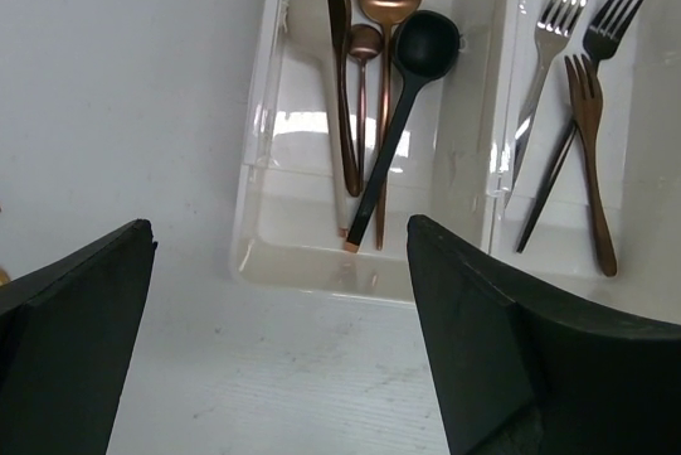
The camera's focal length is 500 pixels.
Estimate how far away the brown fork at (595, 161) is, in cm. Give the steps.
Real size ≈ 16.2 cm
Edge pixels: (580, 58), (613, 275)
Apparent size = √((613 - 580)² + (275 - 58)²) = 219 px
Depth = focal length × real size / apparent size = 500 × 16.2 / 219 = 37.0 cm
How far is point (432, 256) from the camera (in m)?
0.121
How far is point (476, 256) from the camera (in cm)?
10.6
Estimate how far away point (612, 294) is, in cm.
36.5
